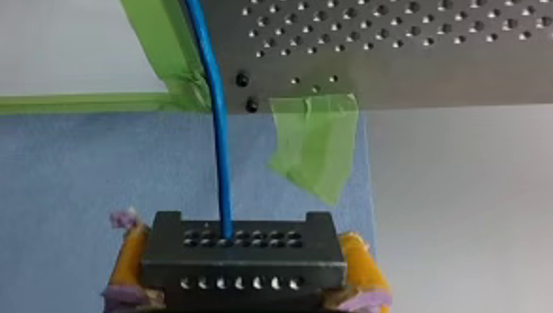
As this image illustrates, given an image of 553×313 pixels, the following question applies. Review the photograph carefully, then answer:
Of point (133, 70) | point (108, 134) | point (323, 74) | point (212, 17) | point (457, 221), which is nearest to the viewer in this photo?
point (212, 17)

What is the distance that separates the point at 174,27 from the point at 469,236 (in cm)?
55.0

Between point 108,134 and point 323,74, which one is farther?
point 108,134

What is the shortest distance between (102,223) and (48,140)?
0.121 meters

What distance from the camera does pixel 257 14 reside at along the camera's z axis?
40.0 centimetres

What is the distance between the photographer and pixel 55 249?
2.266 feet

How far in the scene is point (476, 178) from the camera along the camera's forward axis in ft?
2.327

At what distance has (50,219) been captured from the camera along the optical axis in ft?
2.207

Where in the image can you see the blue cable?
(212, 83)

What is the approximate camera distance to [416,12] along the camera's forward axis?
38.3cm

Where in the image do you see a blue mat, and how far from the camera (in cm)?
(4, 178), 64.7 cm

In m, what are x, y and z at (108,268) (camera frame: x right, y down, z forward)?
(-0.212, 0.142, 0.702)

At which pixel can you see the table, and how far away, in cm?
(446, 16), 38.2 cm

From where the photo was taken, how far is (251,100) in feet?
1.549

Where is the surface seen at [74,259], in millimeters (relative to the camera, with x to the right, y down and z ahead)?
(-253, 129, 696)

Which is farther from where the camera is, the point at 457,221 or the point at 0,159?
the point at 457,221

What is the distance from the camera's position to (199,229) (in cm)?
13.2

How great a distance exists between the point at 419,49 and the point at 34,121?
1.369ft

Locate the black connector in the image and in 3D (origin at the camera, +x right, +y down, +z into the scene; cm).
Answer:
(240, 272), at (-0.8, 2.5, 12.0)

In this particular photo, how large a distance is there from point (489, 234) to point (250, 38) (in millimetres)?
520

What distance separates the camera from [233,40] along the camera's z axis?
1.385ft
